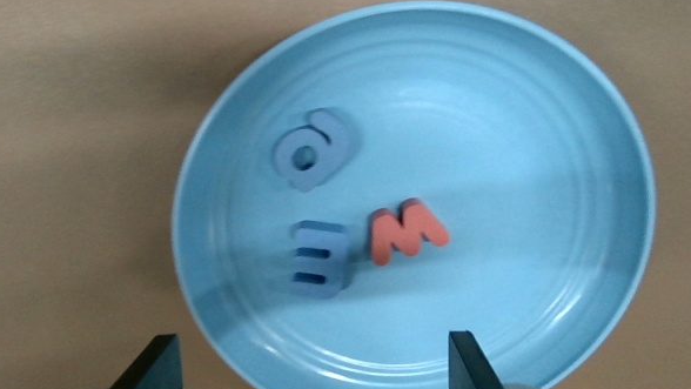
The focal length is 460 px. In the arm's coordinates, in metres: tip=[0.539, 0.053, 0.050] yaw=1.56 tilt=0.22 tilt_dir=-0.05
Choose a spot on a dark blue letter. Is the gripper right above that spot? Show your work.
Dark blue letter: at (317, 259)
Spot straight below the gripper: (321, 272)
Gap right in the image: about -0.002 m
Gap up in the image: about 0.007 m
Image right, in the arm's axes = (cos(yaw), sin(yaw)) = (cos(1.56), sin(1.56)) = (0.011, 1.000)
Image up, in the arm's axes = (-sin(yaw), cos(yaw)) = (-1.000, 0.011)
Move = gap right * image right + gap up * image up = -0.002 * (0.011, 1.000) + 0.007 * (-1.000, 0.011) = (-0.007, -0.002) m
New position = tip + move = (0.539, 0.053) + (-0.007, -0.002) = (0.532, 0.051) m
Length of the move = sqrt((-0.007)^2 + (-0.002)^2) = 0.007 m
Lined up (within 0.02 m)? 0.007 < 0.02, so yes
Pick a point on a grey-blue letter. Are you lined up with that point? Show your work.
Grey-blue letter: at (308, 152)
Spot straight below the gripper: (321, 272)
Gap right in the image: about -0.005 m
Gap up in the image: about 0.056 m
Image right, in the arm's axes = (cos(yaw), sin(yaw)) = (cos(1.56), sin(1.56)) = (0.011, 1.000)
Image up, in the arm's axes = (-sin(yaw), cos(yaw)) = (-1.000, 0.011)
Move = gap right * image right + gap up * image up = -0.005 * (0.011, 1.000) + 0.056 * (-1.000, 0.011) = (-0.056, -0.004) m
New position = tip + move = (0.539, 0.053) + (-0.056, -0.004) = (0.483, 0.049) m
Length of the move = sqrt((-0.056)^2 + (-0.004)^2) = 0.056 m
Lined up (within 0.02 m)? 0.056 >= 0.02, so no
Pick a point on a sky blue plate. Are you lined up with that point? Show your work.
Sky blue plate: at (554, 123)
Spot straight below the gripper: (321, 272)
Gap right in the image: about 0.096 m
Gap up in the image: about 0.068 m
Image right, in the arm's axes = (cos(yaw), sin(yaw)) = (cos(1.56), sin(1.56)) = (0.011, 1.000)
Image up, in the arm's axes = (-sin(yaw), cos(yaw)) = (-1.000, 0.011)
Move = gap right * image right + gap up * image up = 0.096 * (0.011, 1.000) + 0.068 * (-1.000, 0.011) = (-0.067, 0.097) m
New position = tip + move = (0.539, 0.053) + (-0.067, 0.097) = (0.472, 0.150) m
Length of the move = sqrt((-0.067)^2 + 0.097^2) = 0.118 m
Lined up (within 0.02 m)? 0.118 >= 0.02, so no
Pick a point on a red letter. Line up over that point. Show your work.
Red letter: at (404, 230)
Spot straight below the gripper: (321, 272)
Gap right in the image: about 0.037 m
Gap up in the image: about 0.021 m
Image right, in the arm's axes = (cos(yaw), sin(yaw)) = (cos(1.56), sin(1.56)) = (0.011, 1.000)
Image up, in the arm's axes = (-sin(yaw), cos(yaw)) = (-1.000, 0.011)
Move = gap right * image right + gap up * image up = 0.037 * (0.011, 1.000) + 0.021 * (-1.000, 0.011) = (-0.021, 0.037) m
New position = tip + move = (0.539, 0.053) + (-0.021, 0.037) = (0.518, 0.090) m
Length of the move = sqrt((-0.021)^2 + 0.037^2) = 0.043 m
Lined up before the move (within 0.02 m)? 0.043 >= 0.02, so no
